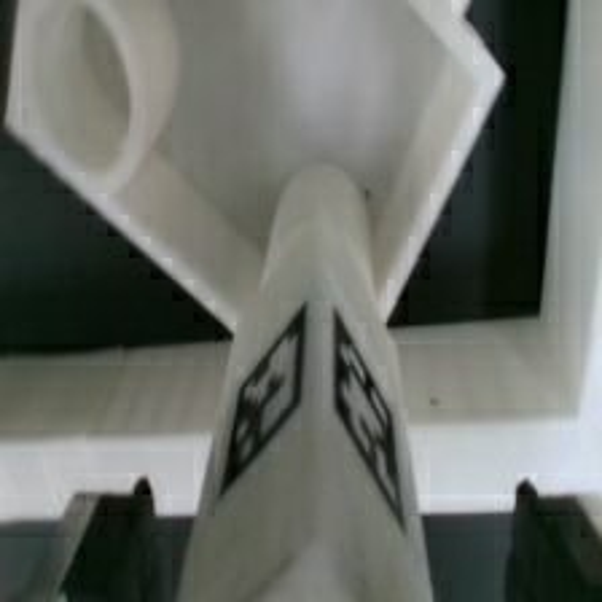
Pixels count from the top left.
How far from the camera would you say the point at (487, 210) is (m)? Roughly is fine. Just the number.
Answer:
0.14
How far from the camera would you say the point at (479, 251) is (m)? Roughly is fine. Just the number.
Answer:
0.14
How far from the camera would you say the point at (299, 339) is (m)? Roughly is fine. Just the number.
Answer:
0.08
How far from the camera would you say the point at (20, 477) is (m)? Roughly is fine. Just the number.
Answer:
0.15
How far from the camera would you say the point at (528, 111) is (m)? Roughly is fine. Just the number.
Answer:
0.13
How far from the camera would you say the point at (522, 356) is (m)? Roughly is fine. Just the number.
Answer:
0.14
